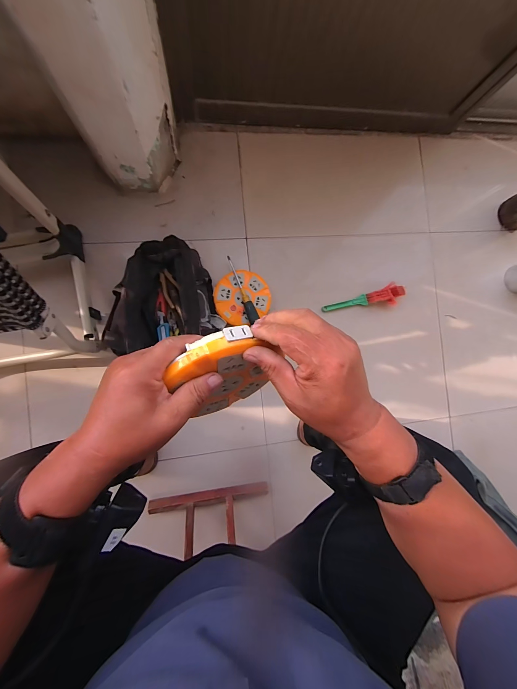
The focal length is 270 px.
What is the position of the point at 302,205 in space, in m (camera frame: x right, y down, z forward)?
(0.132, -0.417, 0.800)

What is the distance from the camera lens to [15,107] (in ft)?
1.92

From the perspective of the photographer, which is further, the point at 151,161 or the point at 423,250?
the point at 423,250

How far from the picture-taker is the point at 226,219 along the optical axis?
0.77 meters

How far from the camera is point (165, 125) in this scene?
0.61m

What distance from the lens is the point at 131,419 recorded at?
0.21 m

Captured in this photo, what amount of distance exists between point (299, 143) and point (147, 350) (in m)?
0.84

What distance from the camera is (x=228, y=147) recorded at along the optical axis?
2.502 ft

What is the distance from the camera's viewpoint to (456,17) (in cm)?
56.4

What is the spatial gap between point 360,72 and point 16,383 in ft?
3.75

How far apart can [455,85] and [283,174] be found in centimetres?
49.4

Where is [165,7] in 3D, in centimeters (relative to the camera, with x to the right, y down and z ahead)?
(-16.9, -61.1, 48.5)

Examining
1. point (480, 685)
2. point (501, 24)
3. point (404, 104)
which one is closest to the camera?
point (480, 685)

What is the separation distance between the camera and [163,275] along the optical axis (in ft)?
2.31

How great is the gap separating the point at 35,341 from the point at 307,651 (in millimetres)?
830

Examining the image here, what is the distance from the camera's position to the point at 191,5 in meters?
0.49

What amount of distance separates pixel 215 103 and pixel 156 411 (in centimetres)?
81.2

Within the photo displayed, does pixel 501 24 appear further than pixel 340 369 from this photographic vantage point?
Yes

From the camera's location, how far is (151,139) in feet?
1.92

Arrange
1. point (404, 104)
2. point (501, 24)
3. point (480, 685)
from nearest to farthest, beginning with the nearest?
point (480, 685) → point (501, 24) → point (404, 104)

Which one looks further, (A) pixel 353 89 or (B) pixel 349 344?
(A) pixel 353 89

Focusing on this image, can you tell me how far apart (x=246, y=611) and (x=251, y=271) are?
0.68m

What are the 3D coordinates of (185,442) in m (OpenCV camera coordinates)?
(-0.203, 0.272, 0.745)
